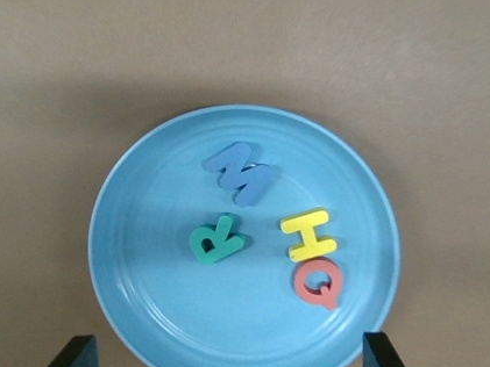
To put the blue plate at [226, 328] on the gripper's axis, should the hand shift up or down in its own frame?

down

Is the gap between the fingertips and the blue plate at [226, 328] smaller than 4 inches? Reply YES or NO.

NO

